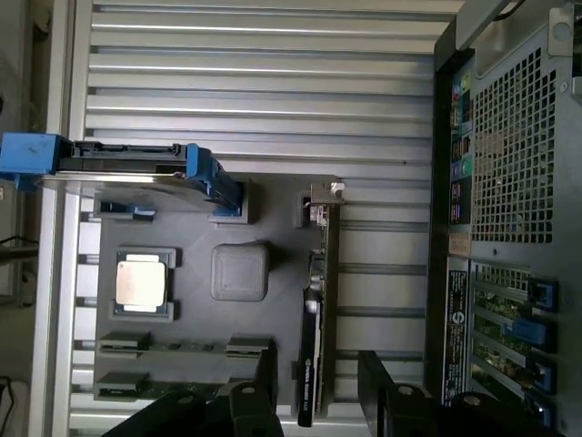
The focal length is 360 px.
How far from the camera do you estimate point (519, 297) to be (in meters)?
0.22

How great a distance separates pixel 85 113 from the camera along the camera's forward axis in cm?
33.5

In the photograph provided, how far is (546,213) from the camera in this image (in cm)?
19.2

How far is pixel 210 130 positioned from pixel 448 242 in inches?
9.22

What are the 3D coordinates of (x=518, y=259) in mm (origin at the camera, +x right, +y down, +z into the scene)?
(137, 22, 213)

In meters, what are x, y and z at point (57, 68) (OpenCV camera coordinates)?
(-0.219, -0.145, 0.334)

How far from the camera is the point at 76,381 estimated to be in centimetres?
32.6

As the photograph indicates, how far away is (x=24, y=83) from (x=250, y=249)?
4.017 ft

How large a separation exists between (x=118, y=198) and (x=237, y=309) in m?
0.14

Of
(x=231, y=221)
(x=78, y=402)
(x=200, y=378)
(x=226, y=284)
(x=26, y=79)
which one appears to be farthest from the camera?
(x=26, y=79)

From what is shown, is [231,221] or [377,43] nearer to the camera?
[231,221]

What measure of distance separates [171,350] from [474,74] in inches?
12.81

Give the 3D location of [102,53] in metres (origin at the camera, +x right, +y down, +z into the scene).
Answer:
(-0.180, -0.162, 0.339)

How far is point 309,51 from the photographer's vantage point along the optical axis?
331 mm

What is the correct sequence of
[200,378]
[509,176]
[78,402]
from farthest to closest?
[78,402], [200,378], [509,176]

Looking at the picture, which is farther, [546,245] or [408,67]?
[408,67]

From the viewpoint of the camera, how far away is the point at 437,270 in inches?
12.17

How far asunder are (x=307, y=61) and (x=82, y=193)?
22.4 centimetres

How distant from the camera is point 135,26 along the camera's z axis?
337 mm

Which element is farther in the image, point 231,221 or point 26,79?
point 26,79

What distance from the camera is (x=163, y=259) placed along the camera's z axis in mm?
307

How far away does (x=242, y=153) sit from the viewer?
0.33 meters

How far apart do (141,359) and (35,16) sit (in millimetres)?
1301
